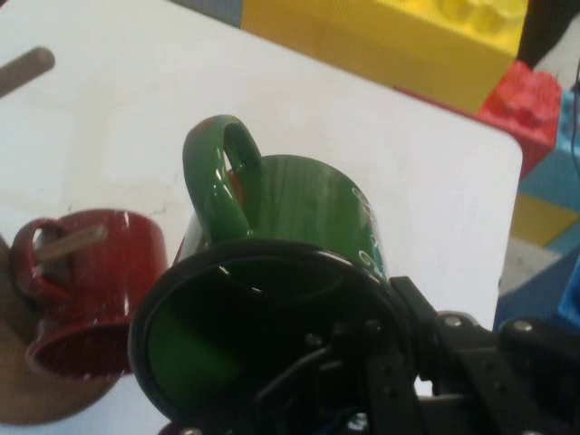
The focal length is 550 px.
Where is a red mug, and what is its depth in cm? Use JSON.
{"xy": [89, 292], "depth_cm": 33.7}
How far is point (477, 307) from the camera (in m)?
0.52
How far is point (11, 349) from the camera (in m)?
0.42
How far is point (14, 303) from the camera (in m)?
0.34
